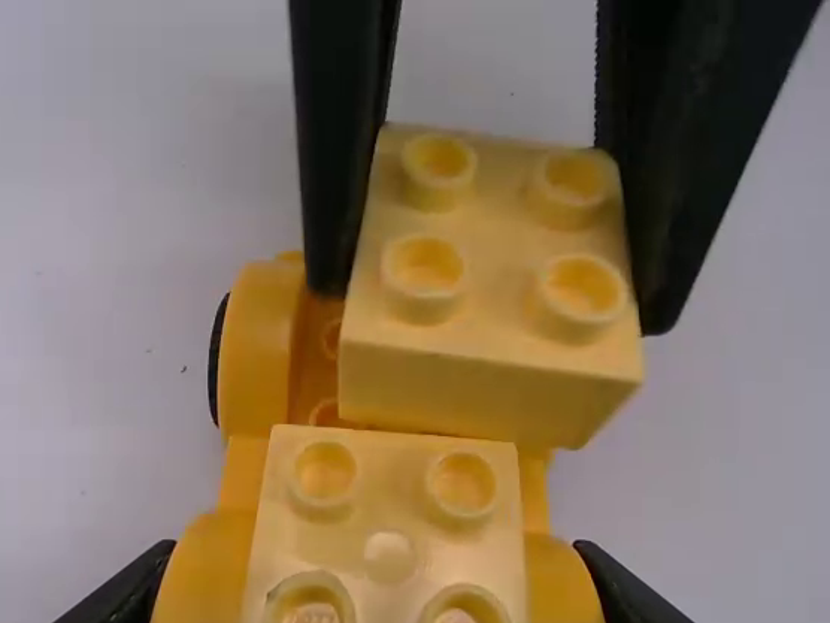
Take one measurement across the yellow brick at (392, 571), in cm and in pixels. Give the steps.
Actual span ~ 3.2 cm
Opposite edges: (248, 571), (524, 571)
Apparent span = 524 - 248 = 276 px
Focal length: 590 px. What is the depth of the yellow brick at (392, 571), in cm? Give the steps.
Depth = focal length * actual span / apparent span = 590 * 3.2 / 276 = 6.8 cm
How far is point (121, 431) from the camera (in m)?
0.12
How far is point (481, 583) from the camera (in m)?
0.07
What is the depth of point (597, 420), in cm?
7.0
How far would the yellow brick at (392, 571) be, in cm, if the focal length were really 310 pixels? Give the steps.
Depth = focal length * actual span / apparent span = 310 * 3.2 / 276 = 3.6 cm
